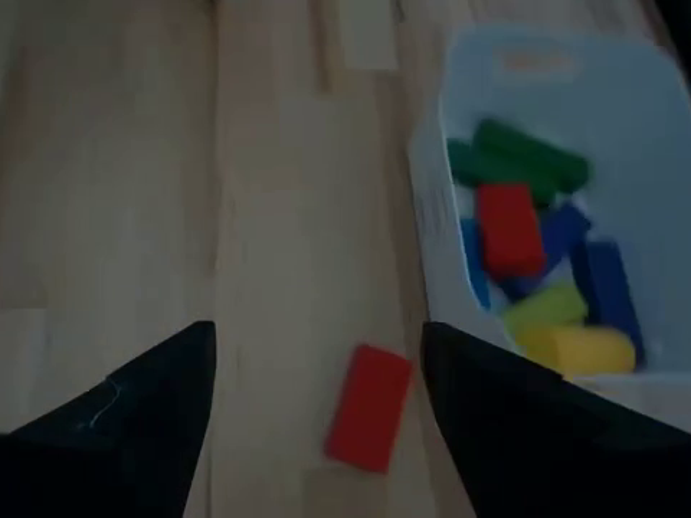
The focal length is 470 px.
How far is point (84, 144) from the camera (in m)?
0.297
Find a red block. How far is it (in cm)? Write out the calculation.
Pixel: (367, 417)
Endpoints: (354, 466), (388, 353)
Span in the image = sqrt((388 - 354)^2 + (466 - 353)^2) = 118 px
Actual span ≈ 6.0 cm
Distance from the camera = focal length * actual span / span in the image = 470 * 6.0 / 118 = 23.9 cm
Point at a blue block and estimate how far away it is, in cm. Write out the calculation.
Pixel: (601, 281)
Endpoints: (589, 311), (631, 300)
Span in the image = sqrt((631 - 589)^2 + (311 - 300)^2) = 43 px
Actual span ≈ 2.6 cm
Distance from the camera = focal length * actual span / span in the image = 470 * 2.6 / 43 = 28.4 cm
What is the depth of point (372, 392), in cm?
24.5
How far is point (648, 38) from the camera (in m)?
0.403
